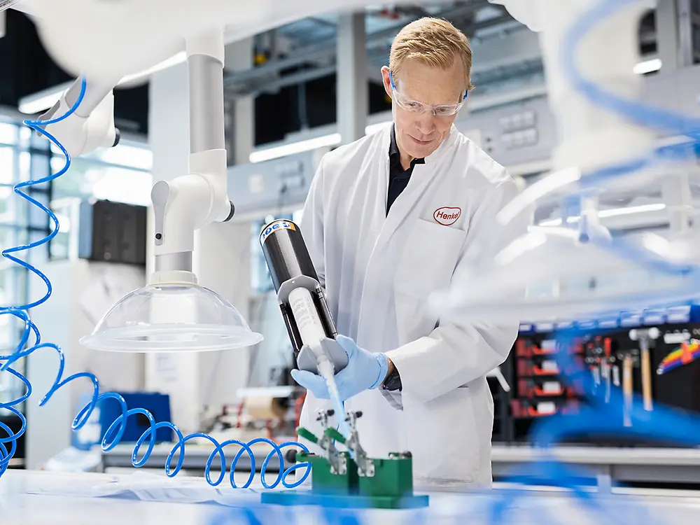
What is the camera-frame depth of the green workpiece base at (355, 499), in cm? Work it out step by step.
Edge pixels: (261, 497), (429, 503)
True size across the line of sight: about 19.4 cm
Size in the image = sqrt((429 - 261)^2 + (503 - 497)^2) = 168 px
Focal length: about 840 px
Distance from the camera = focal length * true size / size in the image = 840 * 19.4 / 168 = 97.0 cm
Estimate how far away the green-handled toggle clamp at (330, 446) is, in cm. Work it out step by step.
Edge pixels: (321, 410), (337, 475)
True size across the line of sight: about 8.1 cm
Size in the image = sqrt((337 - 321)^2 + (475 - 410)^2) = 67 px
Distance from the camera = focal length * true size / size in the image = 840 * 8.1 / 67 = 101.6 cm
